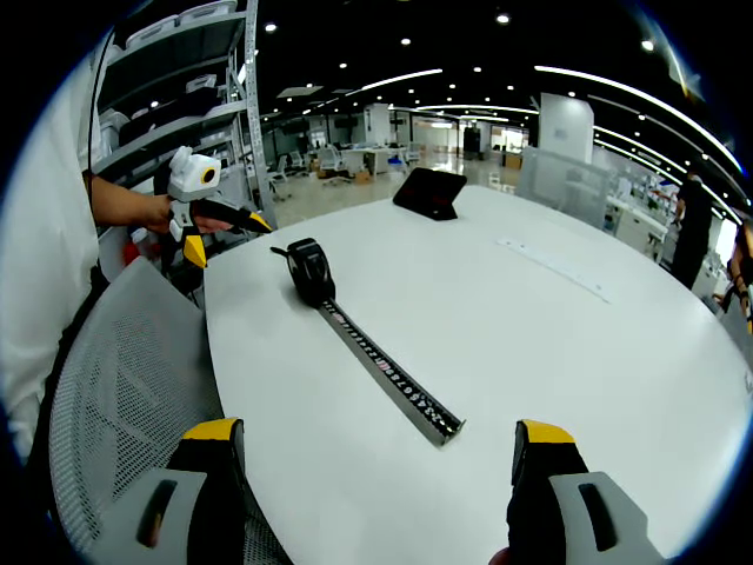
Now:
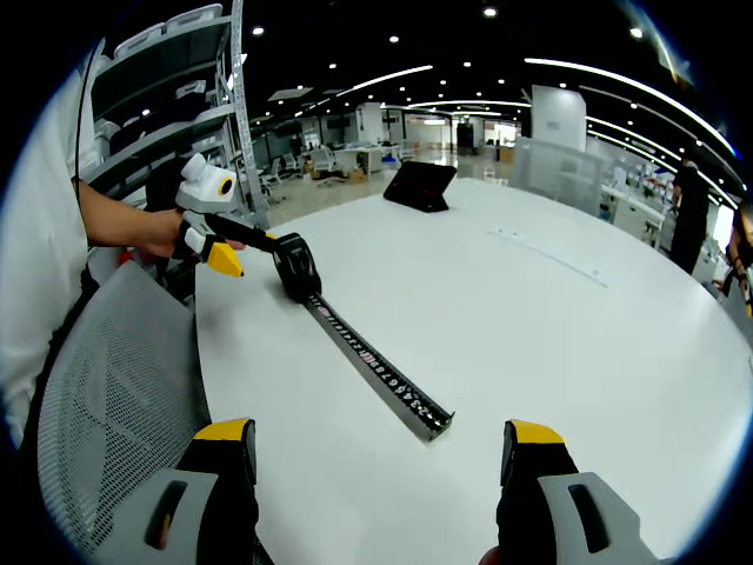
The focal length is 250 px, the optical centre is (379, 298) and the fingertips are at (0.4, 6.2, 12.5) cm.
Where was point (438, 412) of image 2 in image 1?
[450, 419]
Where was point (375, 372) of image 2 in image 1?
[391, 379]
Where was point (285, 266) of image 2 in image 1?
[300, 271]
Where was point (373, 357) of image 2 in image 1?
[388, 365]
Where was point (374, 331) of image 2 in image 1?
[389, 337]
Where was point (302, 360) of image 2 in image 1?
[318, 365]
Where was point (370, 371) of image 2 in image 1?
[385, 378]
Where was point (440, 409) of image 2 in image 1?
[452, 416]
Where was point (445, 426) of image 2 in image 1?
[456, 432]
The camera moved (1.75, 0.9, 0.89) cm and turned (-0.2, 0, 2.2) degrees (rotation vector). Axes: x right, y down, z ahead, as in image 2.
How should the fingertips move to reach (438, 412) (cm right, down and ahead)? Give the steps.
Same point in image 1: (450, 419)
Lens distortion: too large to triangulate
Depth by eye: about 18.5 cm
Right of the camera: about 4.9 cm
Down from the camera: about 9.3 cm
From the fingertips = (right, down, depth) - fingertips = (4.9, 9.3, 18.5) - (0.4, 6.2, 12.5) = (4.5, 3.1, 6.0) cm
If I closed now, would that point be between the fingertips? no
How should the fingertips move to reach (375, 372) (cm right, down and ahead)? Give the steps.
Same point in image 1: (391, 379)
Lens distortion: small
With the camera's turn undone = (391, 379) rotated by (0.2, 0, -2.2) degrees = (394, 378)
Parallax in x = 394 - 375 = 19 px
Pixels from centre = 394 - 379 = 15 px
Depth = (focal length * move right - pixels from centre * move ahead) / parallax = (250 * 1.75 - 15 * 0.89) / 19 = (437.5 - 13.35) / 19 = 424.15 / 19 = 22.3 cm
Right of the camera: about -0.3 cm
Down from the camera: about 6.8 cm
From the fingertips = (right, down, depth) - fingertips = (-0.3, 6.8, 22.3) - (0.4, 6.2, 12.5) = (-0.7, 0.6, 9.8) cm
If I closed now, would that point be between the fingertips? no
